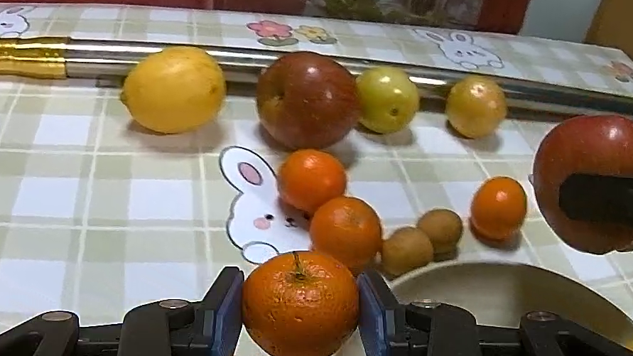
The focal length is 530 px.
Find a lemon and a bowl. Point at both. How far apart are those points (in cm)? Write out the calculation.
Lemon: pixel (175, 90), depth ≈ 30.3 cm
Bowl: pixel (493, 286), depth ≈ 25.2 cm
Gap across the image ≈ 20.1 cm
Depth gap = 30.3 - 25.2 = 5.1 cm
Distance = √(gap across the image² + depth gap²) = √(20.1² + 5.1²) = 20.7 cm
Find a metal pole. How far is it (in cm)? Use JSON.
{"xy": [237, 62], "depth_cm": 37.4}
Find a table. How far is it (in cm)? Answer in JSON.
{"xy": [24, 214], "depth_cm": 25.6}
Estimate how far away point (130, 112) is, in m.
0.314
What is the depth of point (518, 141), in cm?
40.2
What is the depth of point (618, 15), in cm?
65.0
